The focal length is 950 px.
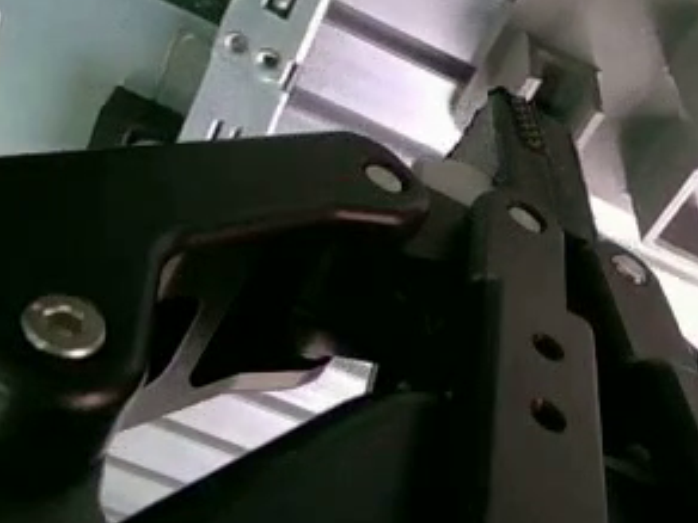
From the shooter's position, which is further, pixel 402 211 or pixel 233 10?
pixel 233 10

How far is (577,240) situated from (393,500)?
6.0cm

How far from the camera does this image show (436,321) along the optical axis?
4.51 inches

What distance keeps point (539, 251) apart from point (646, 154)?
269 mm

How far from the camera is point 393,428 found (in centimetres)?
8.8

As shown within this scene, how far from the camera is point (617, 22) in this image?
13.23 inches

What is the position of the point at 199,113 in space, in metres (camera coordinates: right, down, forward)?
(-0.030, -0.030, 0.196)

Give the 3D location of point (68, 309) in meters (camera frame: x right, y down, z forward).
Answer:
(-0.023, 0.004, 0.081)

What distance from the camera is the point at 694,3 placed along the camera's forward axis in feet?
1.075

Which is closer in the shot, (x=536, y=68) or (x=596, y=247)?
(x=596, y=247)

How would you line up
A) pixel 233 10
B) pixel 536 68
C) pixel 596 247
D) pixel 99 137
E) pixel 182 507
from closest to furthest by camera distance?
1. pixel 182 507
2. pixel 596 247
3. pixel 233 10
4. pixel 99 137
5. pixel 536 68

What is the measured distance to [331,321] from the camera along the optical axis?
0.115 metres

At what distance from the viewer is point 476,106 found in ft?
1.188

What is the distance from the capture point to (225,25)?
184 mm

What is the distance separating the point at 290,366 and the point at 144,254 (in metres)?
0.031

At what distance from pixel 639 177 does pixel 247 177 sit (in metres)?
0.286

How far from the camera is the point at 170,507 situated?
73 millimetres

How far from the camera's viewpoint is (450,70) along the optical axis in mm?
364

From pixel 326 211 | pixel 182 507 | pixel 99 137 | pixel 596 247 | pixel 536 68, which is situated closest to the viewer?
pixel 182 507

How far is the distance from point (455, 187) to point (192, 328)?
0.160 ft

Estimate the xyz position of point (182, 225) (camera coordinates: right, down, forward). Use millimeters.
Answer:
(-16, -4, 95)

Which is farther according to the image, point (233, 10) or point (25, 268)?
point (233, 10)
